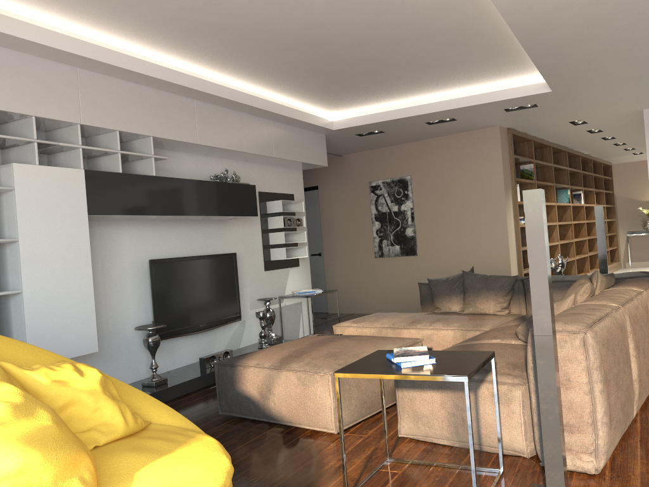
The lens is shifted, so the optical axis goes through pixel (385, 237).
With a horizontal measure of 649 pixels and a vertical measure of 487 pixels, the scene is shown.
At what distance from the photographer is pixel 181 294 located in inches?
196

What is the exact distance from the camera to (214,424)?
12.0ft

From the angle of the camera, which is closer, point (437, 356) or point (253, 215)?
point (437, 356)

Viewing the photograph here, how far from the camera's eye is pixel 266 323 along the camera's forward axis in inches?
227

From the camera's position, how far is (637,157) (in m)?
12.4

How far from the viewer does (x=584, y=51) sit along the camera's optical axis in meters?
4.49

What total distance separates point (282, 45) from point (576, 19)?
2.16 metres

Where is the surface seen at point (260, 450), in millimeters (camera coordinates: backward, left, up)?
(-3111, 699, -1186)

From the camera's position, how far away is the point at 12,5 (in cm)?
333

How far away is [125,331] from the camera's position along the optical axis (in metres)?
4.57

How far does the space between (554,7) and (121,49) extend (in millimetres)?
3105

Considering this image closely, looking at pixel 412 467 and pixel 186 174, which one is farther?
pixel 186 174

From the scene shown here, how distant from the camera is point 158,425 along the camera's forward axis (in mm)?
2354

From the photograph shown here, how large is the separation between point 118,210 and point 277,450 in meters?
2.22

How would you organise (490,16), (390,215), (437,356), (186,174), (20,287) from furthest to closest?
(390,215), (186,174), (490,16), (20,287), (437,356)

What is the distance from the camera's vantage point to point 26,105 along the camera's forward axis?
3.57 m

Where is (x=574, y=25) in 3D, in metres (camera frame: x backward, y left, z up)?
(-3.87, -1.31, 1.48)

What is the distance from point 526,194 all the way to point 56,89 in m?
3.29

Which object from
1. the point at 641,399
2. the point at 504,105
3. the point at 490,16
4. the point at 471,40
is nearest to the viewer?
the point at 641,399

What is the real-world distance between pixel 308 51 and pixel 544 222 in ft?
9.84

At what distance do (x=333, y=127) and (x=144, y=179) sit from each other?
2844 mm

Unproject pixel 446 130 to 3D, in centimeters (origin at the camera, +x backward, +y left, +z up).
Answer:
(-743, -81, 142)
